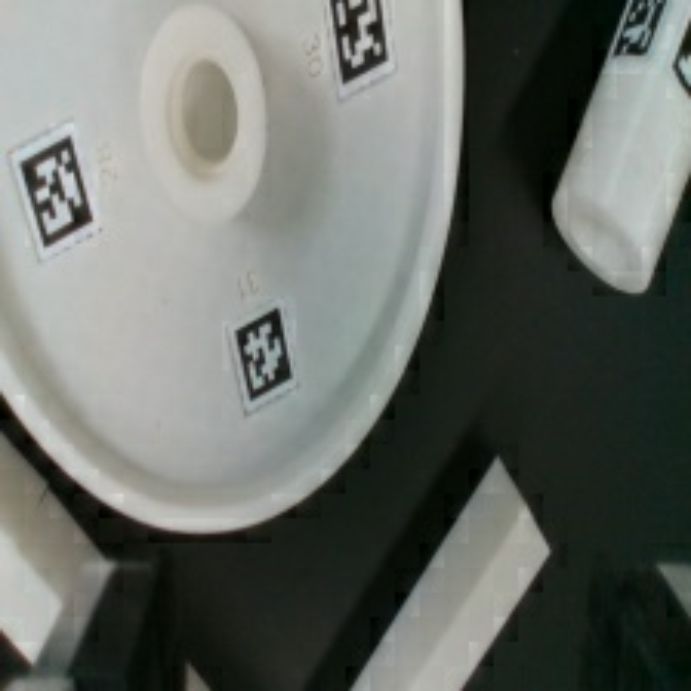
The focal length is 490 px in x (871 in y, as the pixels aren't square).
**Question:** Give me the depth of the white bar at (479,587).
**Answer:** 232 mm from the camera.

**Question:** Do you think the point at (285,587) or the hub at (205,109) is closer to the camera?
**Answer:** The hub at (205,109) is closer.

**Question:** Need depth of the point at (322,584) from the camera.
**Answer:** The point at (322,584) sits about 248 mm away.

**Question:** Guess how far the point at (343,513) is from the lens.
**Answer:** 243 mm.

